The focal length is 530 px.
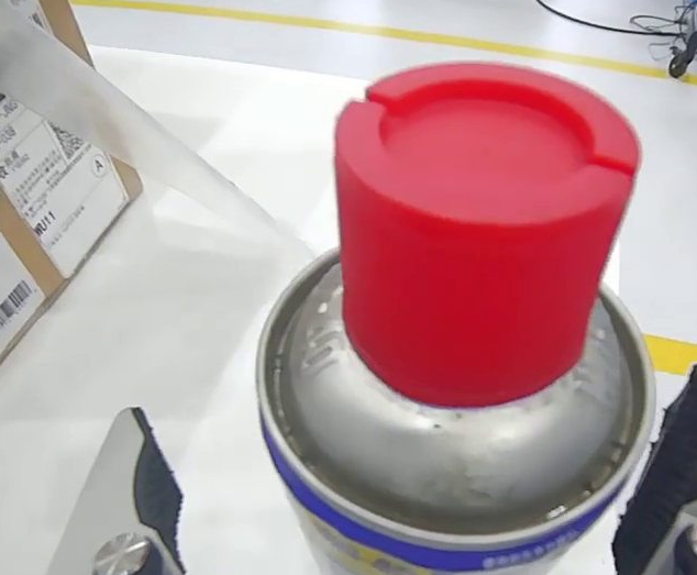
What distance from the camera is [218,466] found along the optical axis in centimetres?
24.2

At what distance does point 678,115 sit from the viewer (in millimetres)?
1889

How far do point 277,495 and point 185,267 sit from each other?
16.3 cm

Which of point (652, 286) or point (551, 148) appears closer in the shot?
point (551, 148)

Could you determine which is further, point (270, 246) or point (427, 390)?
point (270, 246)

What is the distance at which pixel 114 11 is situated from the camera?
2718 millimetres

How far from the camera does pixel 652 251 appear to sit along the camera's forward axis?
135.2 centimetres

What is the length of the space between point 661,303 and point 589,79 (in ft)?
4.099

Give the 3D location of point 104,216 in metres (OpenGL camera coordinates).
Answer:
(-0.150, 0.042, -0.356)

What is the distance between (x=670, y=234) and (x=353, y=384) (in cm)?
160.7

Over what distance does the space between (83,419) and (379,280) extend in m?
0.253

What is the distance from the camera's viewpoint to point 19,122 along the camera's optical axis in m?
0.288

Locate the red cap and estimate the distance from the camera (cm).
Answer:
[483,231], 5.0 cm

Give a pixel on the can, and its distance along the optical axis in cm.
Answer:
(401, 451), 7.1 cm

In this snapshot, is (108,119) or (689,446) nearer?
(689,446)

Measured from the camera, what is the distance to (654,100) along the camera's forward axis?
1977 millimetres

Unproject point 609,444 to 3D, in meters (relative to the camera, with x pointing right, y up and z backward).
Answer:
(0.040, -0.024, -0.075)

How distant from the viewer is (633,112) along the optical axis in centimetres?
190.2

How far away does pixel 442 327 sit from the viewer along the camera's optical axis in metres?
0.060
